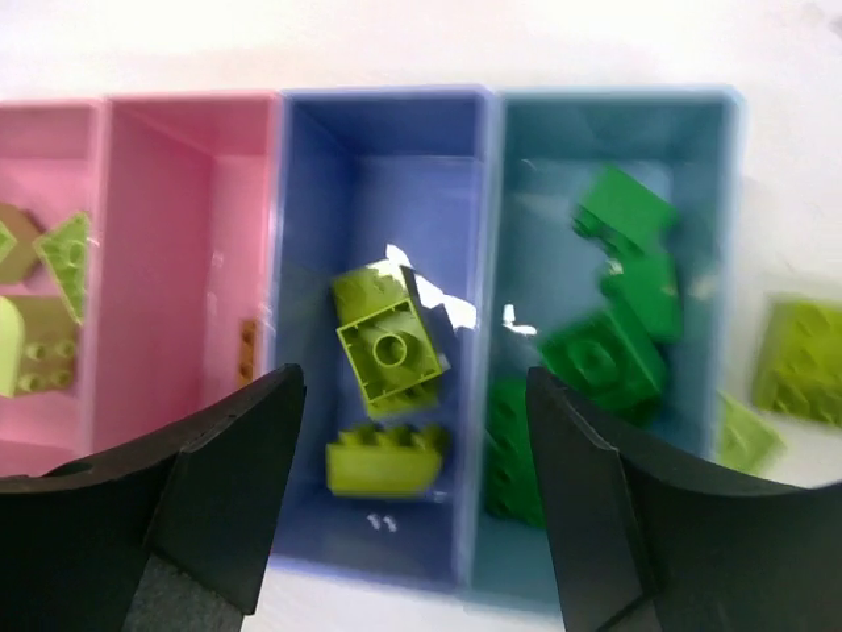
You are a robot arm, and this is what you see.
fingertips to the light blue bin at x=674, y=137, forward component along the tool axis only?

8.8 cm

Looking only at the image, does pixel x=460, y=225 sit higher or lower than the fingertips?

Higher

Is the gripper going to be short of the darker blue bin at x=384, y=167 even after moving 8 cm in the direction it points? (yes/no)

Yes

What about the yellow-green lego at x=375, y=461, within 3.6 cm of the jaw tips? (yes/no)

No

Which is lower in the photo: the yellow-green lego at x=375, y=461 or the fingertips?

The yellow-green lego at x=375, y=461

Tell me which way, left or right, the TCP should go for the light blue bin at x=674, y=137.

Right

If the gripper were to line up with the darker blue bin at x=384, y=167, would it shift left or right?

Left

